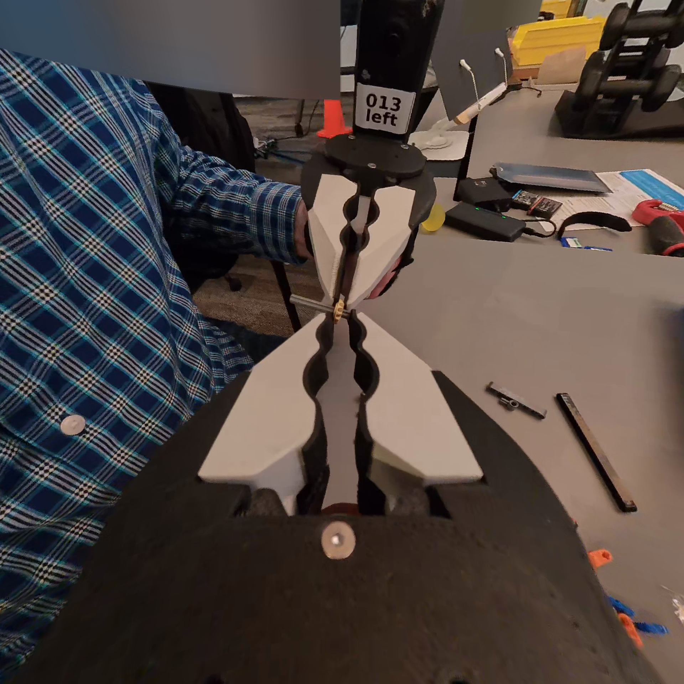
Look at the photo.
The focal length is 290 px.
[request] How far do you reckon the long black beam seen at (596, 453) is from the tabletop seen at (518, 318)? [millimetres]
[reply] 170 millimetres
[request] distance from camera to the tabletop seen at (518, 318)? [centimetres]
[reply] 36.0 centimetres
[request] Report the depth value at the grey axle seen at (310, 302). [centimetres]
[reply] 14.4 centimetres
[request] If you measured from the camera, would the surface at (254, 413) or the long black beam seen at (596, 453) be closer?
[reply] the surface at (254, 413)
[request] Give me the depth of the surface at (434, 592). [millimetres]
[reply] 44 millimetres
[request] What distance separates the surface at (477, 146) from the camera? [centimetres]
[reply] 77.4 centimetres
